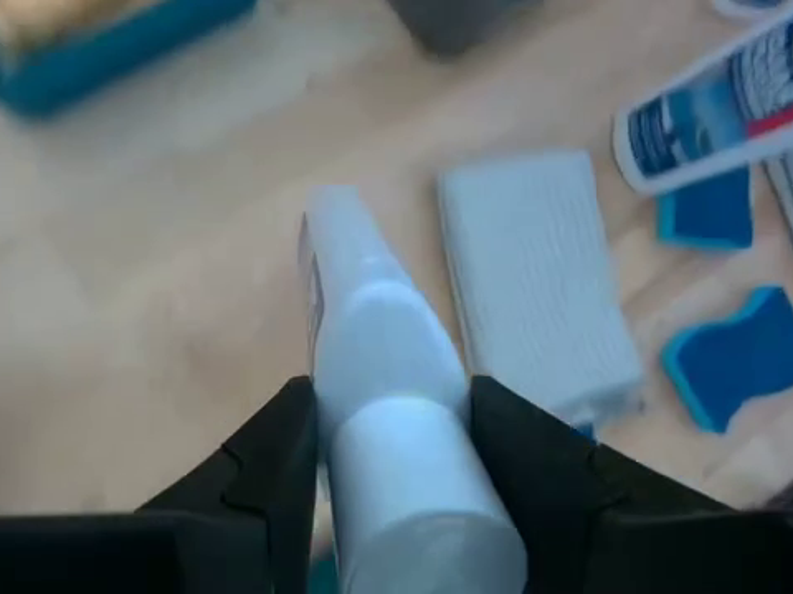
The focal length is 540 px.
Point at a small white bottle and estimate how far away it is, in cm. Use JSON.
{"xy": [767, 93], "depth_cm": 27.4}
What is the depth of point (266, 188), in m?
0.331
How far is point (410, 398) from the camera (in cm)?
9.2
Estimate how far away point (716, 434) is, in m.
0.382
